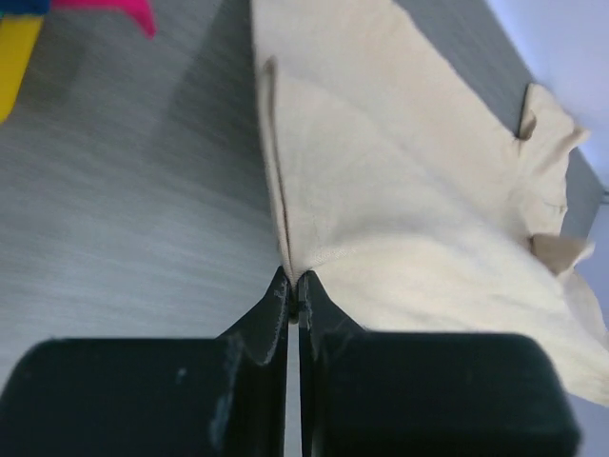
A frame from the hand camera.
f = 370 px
- In this picture, how far from the camera is the cloth at (400, 190)? Use centimeters. A rough figure will do. Write numbers in words.
- Thirty-six centimetres.
- Tell me the distance between the spot at pixel (103, 231) and the cloth at (400, 190). Use centimeters. A rough figure will do. Write numbers in words.
- Twenty-six centimetres.
- Please estimate how far the spot at pixel (72, 312) lies from the spot at pixel (199, 328). Use centimeters. A rough figure will do. Write numbers in words.
- Nine centimetres.
- Is it the case that the spot at pixel (199, 328) lies farther from the camera than the spot at pixel (540, 237)?
- No.
